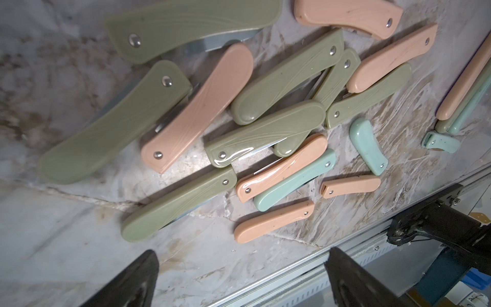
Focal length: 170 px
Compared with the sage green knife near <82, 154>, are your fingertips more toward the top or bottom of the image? Bottom.
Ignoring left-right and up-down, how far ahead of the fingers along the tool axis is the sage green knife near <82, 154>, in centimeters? 2.8 cm.
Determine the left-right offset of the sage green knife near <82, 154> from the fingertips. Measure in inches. Left by 3.6 in.
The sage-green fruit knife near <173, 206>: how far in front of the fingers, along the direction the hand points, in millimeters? 43 mm.
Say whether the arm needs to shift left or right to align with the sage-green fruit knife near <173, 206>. Left.
